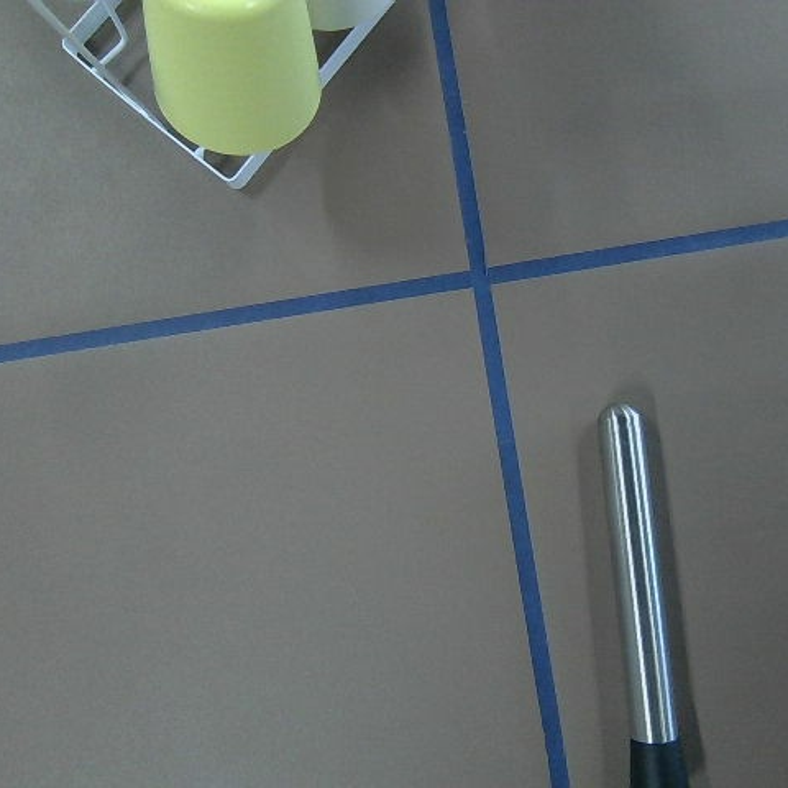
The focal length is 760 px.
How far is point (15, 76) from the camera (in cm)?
44.3
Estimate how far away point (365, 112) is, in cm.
43.5
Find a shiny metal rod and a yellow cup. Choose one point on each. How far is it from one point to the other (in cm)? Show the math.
Shiny metal rod: pixel (624, 450), depth ≈ 40.1 cm
Yellow cup: pixel (235, 61), depth ≈ 30.0 cm
Difference across the image ≈ 23.6 cm
Depth difference = 40.1 − 30.0 = 10.1 cm
Distance = √(difference across the image² + depth difference²) = √(23.6² + 10.1²) = 25.7 cm
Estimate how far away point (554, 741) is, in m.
0.409
